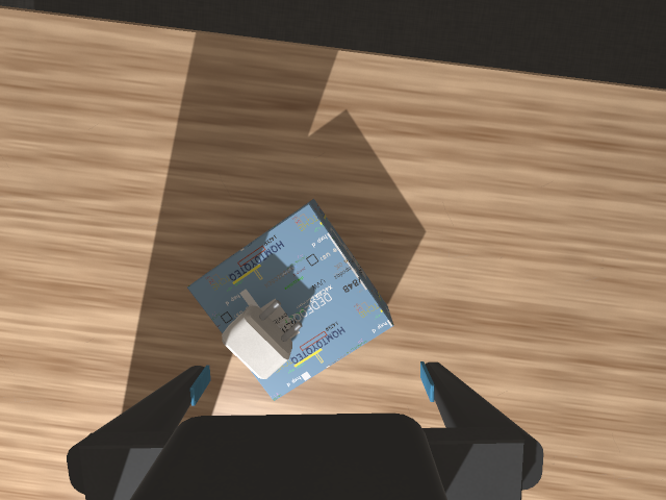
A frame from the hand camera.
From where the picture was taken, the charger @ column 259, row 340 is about 249 millimetres away.
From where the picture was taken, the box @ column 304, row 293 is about 270 millimetres away.
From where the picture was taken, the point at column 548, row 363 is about 319 millimetres away.
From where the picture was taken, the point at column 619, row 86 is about 282 millimetres away.
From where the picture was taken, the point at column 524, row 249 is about 304 millimetres away.
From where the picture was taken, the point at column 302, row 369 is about 279 millimetres away.
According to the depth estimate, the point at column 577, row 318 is 312 millimetres from the camera.
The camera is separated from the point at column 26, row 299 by 321 millimetres.
